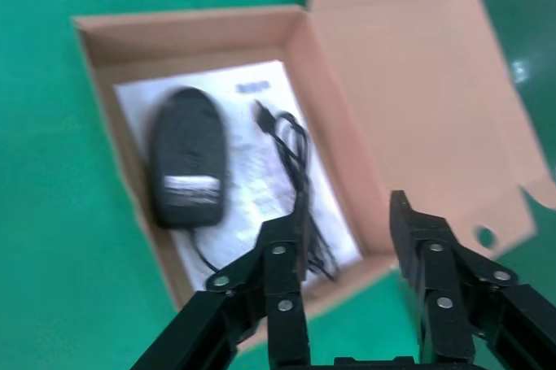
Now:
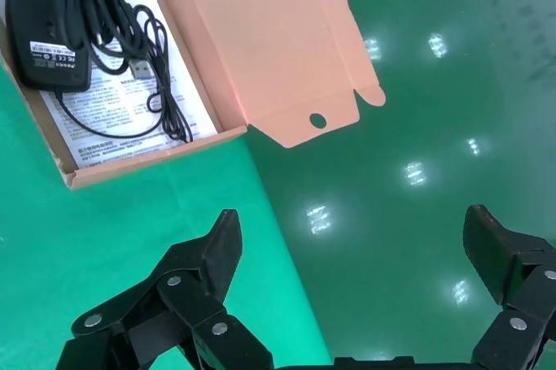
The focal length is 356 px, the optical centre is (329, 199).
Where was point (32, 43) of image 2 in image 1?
[167, 178]
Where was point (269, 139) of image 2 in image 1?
hidden
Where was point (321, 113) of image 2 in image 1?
[487, 225]
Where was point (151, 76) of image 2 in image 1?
[289, 192]
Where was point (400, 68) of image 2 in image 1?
[548, 137]
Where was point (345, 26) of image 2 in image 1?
[507, 106]
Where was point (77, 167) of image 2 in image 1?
hidden
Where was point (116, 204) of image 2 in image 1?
[247, 366]
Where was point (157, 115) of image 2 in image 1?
hidden
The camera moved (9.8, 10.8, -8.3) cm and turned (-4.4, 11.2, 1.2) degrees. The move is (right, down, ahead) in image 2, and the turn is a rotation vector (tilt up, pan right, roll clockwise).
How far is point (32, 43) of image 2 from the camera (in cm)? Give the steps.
In image 1: (167, 178)
Lens distortion: small
With the camera's turn undone = (167, 178) rotated by (4.4, -11.2, -1.2) degrees = (71, 151)
Parallax in y = 151 - 43 = 108 px
Pixels from centre = 151 - 199 = -48 px
Depth = (focal length * move down - pixels from centre * move ahead) / parallax = (356 * 10.8 - (-48) * (-8.3)) / 108 = (3844.8 - 398.4) / 108 = 3446.4 / 108 = 31.9 cm
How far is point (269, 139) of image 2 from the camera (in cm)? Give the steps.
In image 1: hidden, so can't triangulate
Estimated depth ~ 48.4 cm
